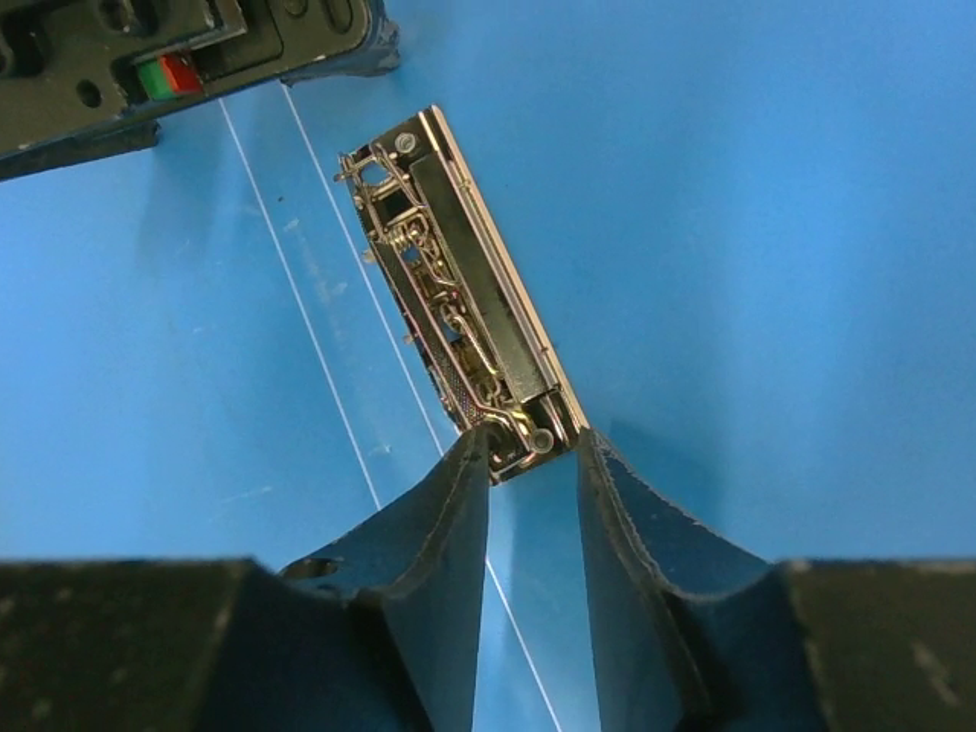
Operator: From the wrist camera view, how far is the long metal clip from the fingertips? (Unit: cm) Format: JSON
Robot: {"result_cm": 4.6}
